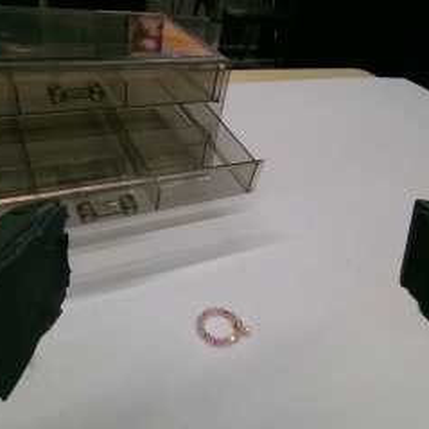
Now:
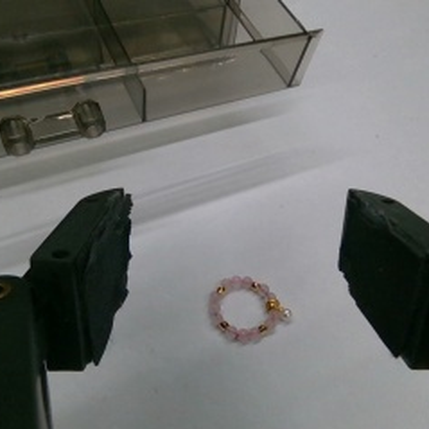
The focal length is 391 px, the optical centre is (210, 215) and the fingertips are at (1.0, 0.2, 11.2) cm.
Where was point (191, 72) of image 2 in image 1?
[183, 182]
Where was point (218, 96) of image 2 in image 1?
[202, 196]
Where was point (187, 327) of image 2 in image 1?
[182, 336]
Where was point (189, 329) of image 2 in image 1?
[183, 337]
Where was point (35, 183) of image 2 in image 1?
[80, 249]
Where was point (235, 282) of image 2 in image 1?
[214, 310]
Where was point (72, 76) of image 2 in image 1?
[108, 182]
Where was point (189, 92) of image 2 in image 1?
[184, 193]
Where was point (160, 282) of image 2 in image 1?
[165, 309]
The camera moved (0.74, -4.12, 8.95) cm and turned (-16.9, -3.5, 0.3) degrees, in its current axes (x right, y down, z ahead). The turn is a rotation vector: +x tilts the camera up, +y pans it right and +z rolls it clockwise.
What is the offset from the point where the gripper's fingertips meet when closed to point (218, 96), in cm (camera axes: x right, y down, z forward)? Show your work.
Same point in image 1: (202, 196)
Lens distortion: small
Corrected for the turn = (202, 196) rotated by (16.9, 3.5, -0.3) degrees = (226, 75)
Shift in y = 75 - 96 = -21 px
Pixels from centre = 75 - 215 = -140 px
Depth = (focal length · move down - pixels from centre · move ahead) / shift = (391 · (-4.12) - (-140) · 8.95) / (-21) = (-1610.92 - (-1253)) / (-21) = -357.92 / (-21) = 17.0 cm
Right of the camera = (x - centre x) · depth / focal length = (218 - 210) · 17.0 / 391 = 0.3 cm
Down from the camera = (y - centre y) · depth / focal length = (96 - 215) · 17.0 / 391 = -5.2 cm
From the fingertips = (right, down, depth) - fingertips = (0.3, -5.2, 17.0) - (1.0, 0.2, 11.2) = (-0.7, -5.4, 5.8) cm
Would closing now pinch that exact spot? no
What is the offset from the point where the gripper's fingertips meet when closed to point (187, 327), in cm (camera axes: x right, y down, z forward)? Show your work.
Same point in image 1: (182, 336)
Lens distortion: small
Corrected for the turn = (182, 336) rotated by (16.9, 3.5, -0.3) degrees = (207, 217)
Shift in y = 217 - 327 = -110 px
Pixels from centre = 217 - 215 = 2 px
Depth = (focal length · move down - pixels from centre · move ahead) / shift = (391 · (-4.12) - 2 · 8.95) / (-110) = (-1610.92 - 17.9) / (-110) = -1628.82 / (-110) = 14.8 cm
Right of the camera = (x - centre x) · depth / focal length = (187 - 210) · 14.8 / 391 = -0.9 cm
Down from the camera = (y - centre y) · depth / focal length = (327 - 215) · 14.8 / 391 = 4.2 cm
From the fingertips = (right, down, depth) - fingertips = (-0.9, 4.2, 14.8) - (1.0, 0.2, 11.2) = (-1.9, 4.0, 3.6) cm
Would closing now pinch that exact spot? no
